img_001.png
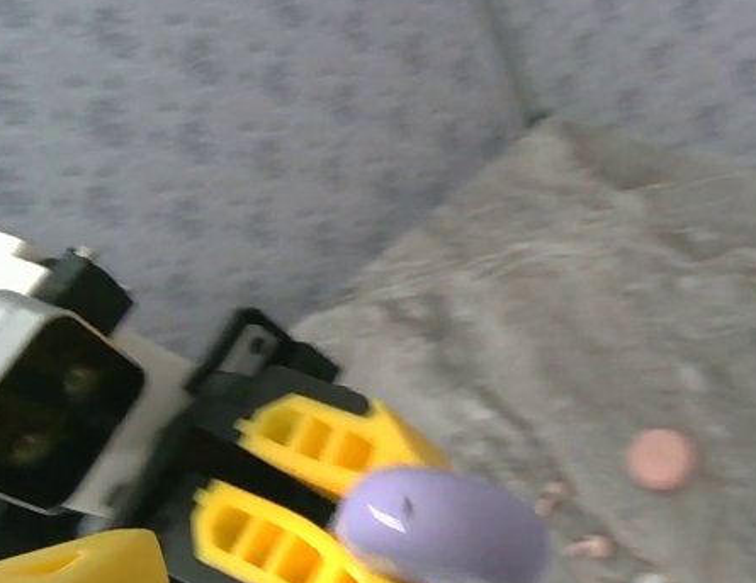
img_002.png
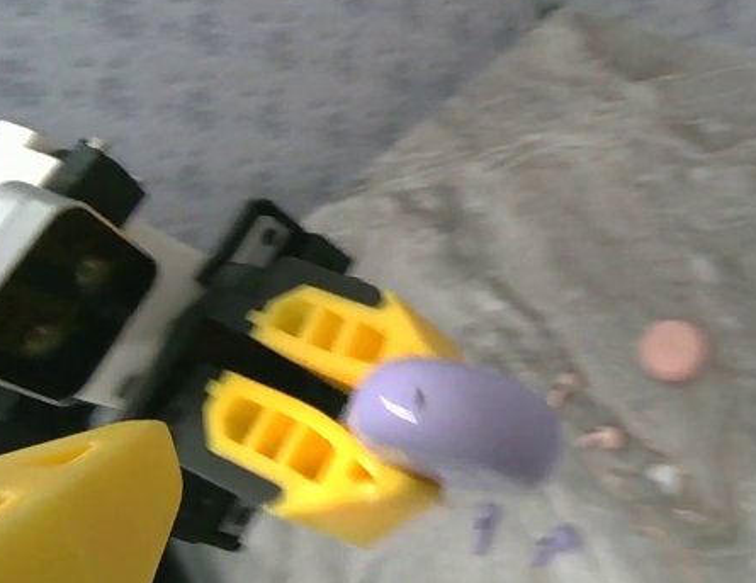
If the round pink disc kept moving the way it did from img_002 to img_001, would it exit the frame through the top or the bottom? the bottom
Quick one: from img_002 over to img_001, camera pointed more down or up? up
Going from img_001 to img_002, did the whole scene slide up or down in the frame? up
